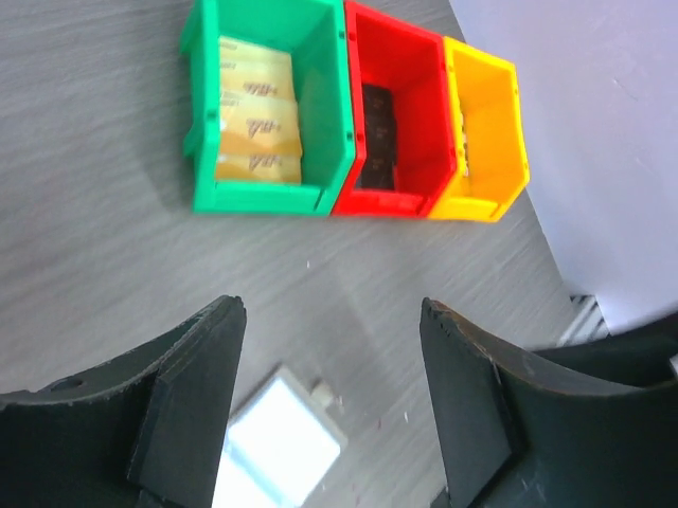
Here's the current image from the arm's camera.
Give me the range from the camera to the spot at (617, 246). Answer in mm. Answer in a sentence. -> The spot at (617, 246) appears at a camera distance of 593 mm.
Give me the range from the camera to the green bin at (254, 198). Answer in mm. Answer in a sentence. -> The green bin at (254, 198) appears at a camera distance of 329 mm.
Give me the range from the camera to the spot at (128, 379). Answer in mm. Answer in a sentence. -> The spot at (128, 379) appears at a camera distance of 76 mm.
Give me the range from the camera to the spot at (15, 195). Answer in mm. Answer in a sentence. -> The spot at (15, 195) appears at a camera distance of 279 mm.
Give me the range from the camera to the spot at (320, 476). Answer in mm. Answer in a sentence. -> The spot at (320, 476) appears at a camera distance of 370 mm.
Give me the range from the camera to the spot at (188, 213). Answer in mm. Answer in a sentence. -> The spot at (188, 213) appears at a camera distance of 339 mm.
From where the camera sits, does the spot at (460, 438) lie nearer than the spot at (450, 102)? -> yes
